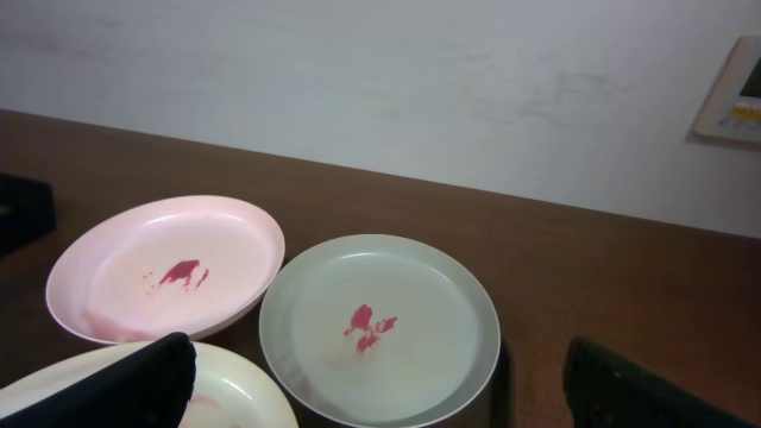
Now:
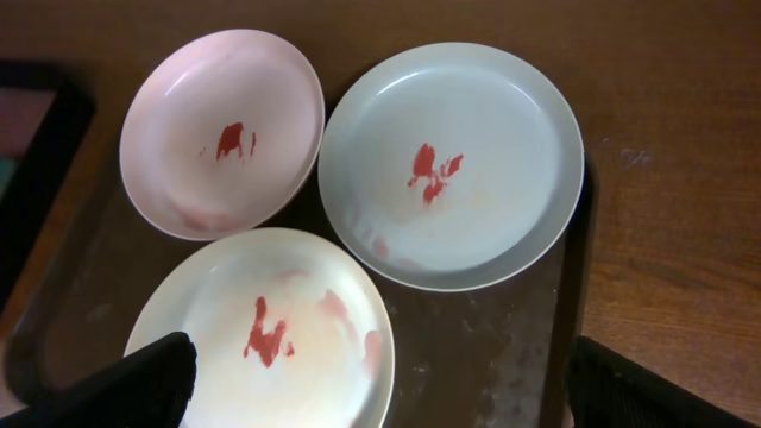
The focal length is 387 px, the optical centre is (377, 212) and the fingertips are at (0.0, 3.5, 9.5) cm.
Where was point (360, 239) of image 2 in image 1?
[287, 376]
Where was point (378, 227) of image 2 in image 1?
[307, 368]
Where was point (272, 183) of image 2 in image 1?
[210, 311]
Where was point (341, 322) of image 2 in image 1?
out of view
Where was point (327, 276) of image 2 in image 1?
[241, 407]
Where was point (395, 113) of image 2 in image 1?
[342, 279]
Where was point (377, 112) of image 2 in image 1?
[326, 275]
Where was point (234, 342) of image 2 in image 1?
out of view
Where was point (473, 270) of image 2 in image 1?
[396, 423]
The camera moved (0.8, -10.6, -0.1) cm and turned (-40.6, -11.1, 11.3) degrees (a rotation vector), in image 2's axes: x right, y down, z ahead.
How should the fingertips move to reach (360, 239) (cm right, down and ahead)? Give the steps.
Match in image 1: (287, 376)
Lens distortion: small
Corrected for the turn = (287, 376) rotated by (40.6, 11.1, -11.3) degrees = (373, 96)
Disparity in y = 96 - 239 = -143 px
Pixels from centre = 96 - 212 = -116 px
Depth = (focal length * move down - pixels from centre * move ahead) / disparity = (387 * (-10.6) - (-116) * (-0.1)) / (-143) = (-4102.2 - 11.6) / (-143) = -4113.8 / (-143) = 28.8 cm
Right of the camera = (x - centre x) * depth / focal length = (360 - 377) * 28.8 / 387 = -1.3 cm
Down from the camera = (y - centre y) * depth / focal length = (239 - 212) * 28.8 / 387 = 2.0 cm
Offset = (right, down, depth) - fingertips = (-1.3, 2.0, 28.8) - (0.0, 3.5, 9.5) = (-1.3, -1.5, 19.3) cm
Between the fingers? no
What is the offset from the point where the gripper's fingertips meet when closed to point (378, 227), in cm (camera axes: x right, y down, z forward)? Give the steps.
Match in image 1: (307, 368)
Lens distortion: small
Corrected for the turn = (307, 368) rotated by (40.6, 11.1, -11.3) degrees = (389, 85)
Disparity in y = 85 - 227 = -142 px
Pixels from centre = 85 - 212 = -127 px
Depth = (focal length * move down - pixels from centre * move ahead) / disparity = (387 * (-10.6) - (-127) * (-0.1)) / (-142) = (-4102.2 - 12.7) / (-142) = -4114.9 / (-142) = 29.0 cm
Right of the camera = (x - centre x) * depth / focal length = (378 - 377) * 29.0 / 387 = 0.1 cm
Down from the camera = (y - centre y) * depth / focal length = (227 - 212) * 29.0 / 387 = 1.1 cm
Offset = (right, down, depth) - fingertips = (0.1, 1.1, 29.0) - (0.0, 3.5, 9.5) = (0.1, -2.4, 19.5) cm
Between the fingers? no
